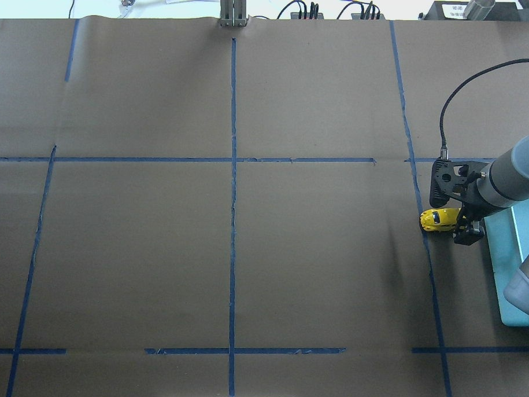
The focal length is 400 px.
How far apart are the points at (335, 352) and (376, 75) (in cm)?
65.0
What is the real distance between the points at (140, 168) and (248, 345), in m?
0.441
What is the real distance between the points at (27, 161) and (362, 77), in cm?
80.1
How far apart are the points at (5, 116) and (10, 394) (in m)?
0.598
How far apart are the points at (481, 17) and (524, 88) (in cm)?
23.8
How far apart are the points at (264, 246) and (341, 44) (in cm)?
56.7
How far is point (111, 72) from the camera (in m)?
0.979
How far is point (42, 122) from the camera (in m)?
0.932
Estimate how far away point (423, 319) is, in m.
0.784
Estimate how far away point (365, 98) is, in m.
0.963
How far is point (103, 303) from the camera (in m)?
0.788
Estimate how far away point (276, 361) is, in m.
0.751
